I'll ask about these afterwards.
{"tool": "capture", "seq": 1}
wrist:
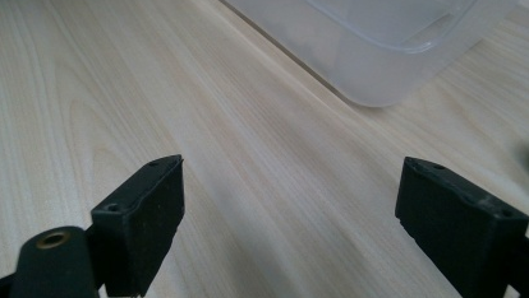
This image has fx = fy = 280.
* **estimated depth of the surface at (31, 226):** 0.13 m.
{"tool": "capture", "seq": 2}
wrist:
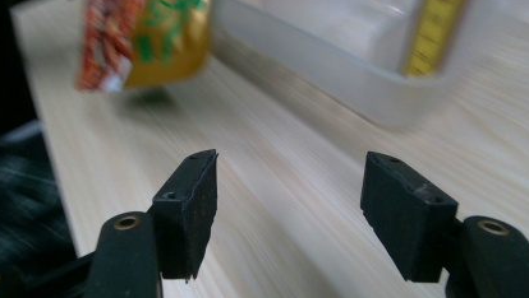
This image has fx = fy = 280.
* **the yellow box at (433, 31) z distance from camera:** 0.15 m.
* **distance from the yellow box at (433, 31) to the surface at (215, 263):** 0.17 m.
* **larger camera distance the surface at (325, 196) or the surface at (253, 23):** The surface at (253, 23).
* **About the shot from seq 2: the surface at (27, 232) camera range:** 0.26 m.
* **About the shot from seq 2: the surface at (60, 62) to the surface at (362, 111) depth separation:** 0.11 m.
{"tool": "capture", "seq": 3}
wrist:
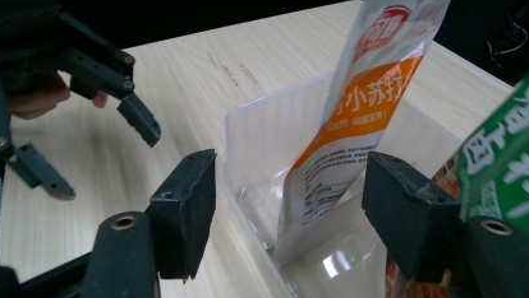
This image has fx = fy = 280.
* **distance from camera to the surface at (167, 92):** 0.35 m.
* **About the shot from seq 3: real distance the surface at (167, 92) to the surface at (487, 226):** 0.35 m.
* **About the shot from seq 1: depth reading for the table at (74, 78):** 0.18 m.
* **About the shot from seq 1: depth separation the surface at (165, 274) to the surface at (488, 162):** 0.03 m.
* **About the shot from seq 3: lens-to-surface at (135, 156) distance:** 0.28 m.
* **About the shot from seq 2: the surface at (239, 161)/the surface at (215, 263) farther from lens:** The surface at (239, 161).
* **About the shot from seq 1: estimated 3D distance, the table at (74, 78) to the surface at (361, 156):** 0.18 m.
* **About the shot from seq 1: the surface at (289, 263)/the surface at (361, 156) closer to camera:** The surface at (289, 263).
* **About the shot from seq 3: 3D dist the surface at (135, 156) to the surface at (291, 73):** 0.23 m.
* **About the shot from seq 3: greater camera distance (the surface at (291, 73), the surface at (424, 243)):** The surface at (291, 73).
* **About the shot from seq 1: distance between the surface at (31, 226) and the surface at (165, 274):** 0.07 m.
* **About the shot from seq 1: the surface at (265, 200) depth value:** 0.13 m.
